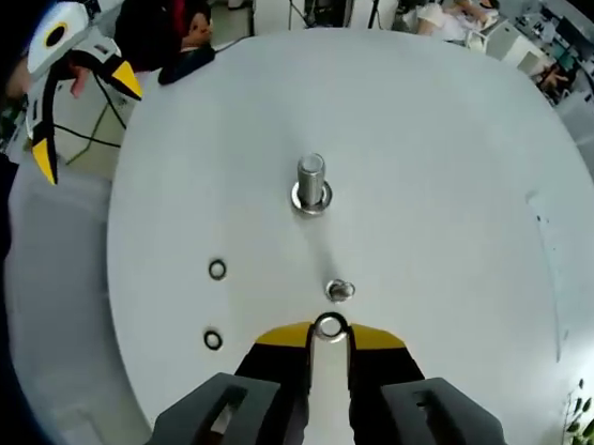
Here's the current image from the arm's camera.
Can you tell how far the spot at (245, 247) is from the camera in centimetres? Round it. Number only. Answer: 20
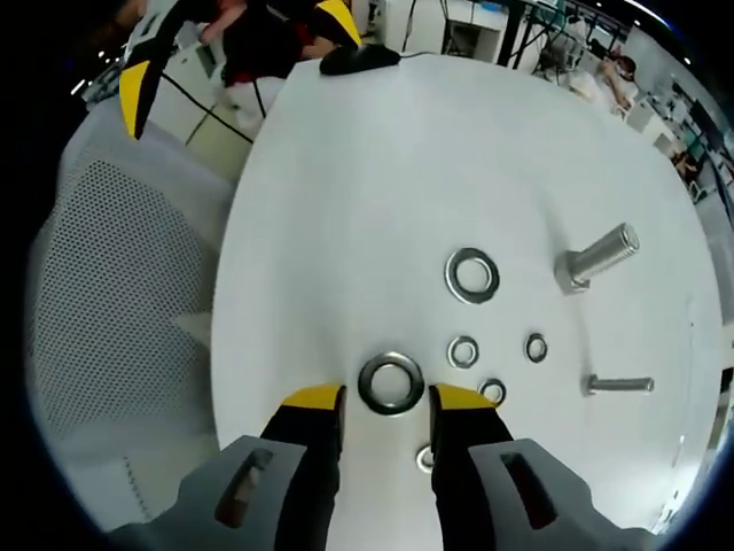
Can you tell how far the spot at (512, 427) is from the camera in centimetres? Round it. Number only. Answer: 11
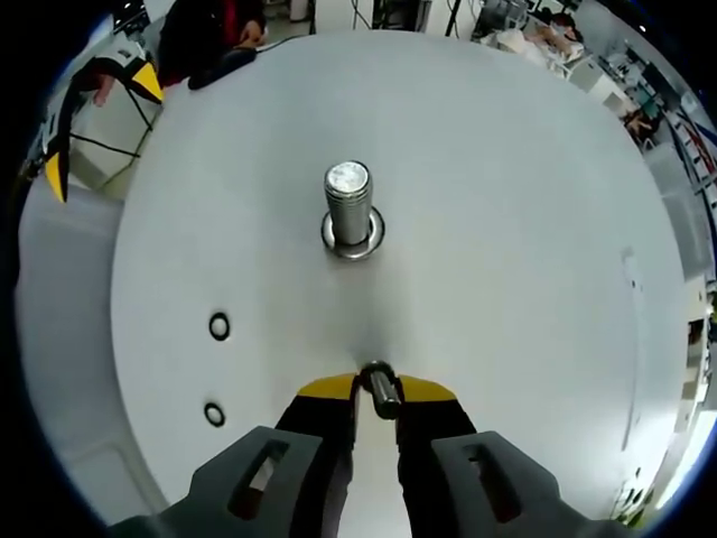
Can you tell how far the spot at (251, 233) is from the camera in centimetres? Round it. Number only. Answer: 15
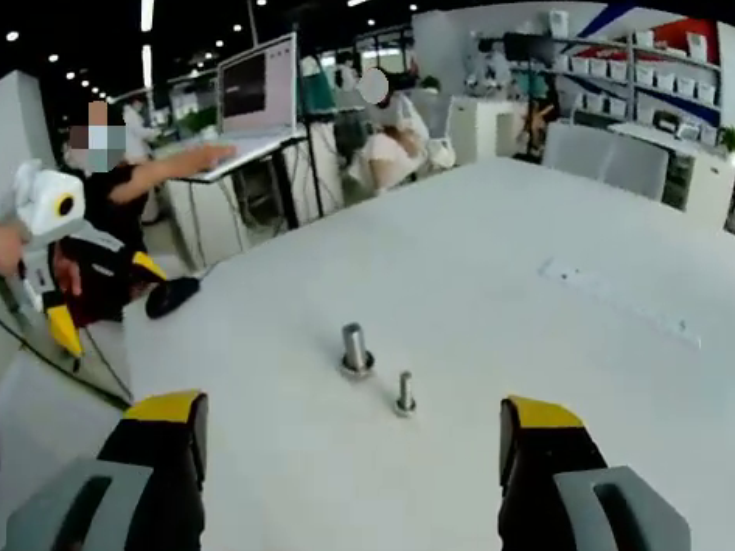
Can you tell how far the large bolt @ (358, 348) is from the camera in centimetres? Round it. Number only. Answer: 32
